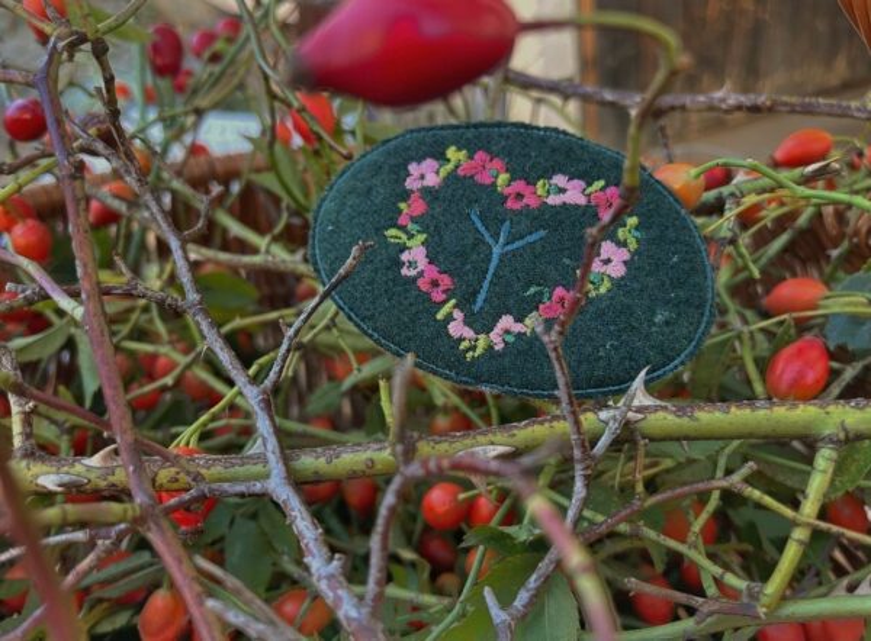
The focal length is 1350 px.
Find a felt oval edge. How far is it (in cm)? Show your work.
Pixel: (497, 387)
Edges: (314, 219), (712, 318)
Size in pixels = √((712 - 314)² + (318 - 219)²) = 410 px
Real size ≈ 9.5 cm
Distance = focal length · real size / size in pixels = 1350 · 9.5 / 410 = 31.3 cm
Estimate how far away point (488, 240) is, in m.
0.33
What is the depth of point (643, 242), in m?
0.32
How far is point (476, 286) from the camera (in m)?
0.32
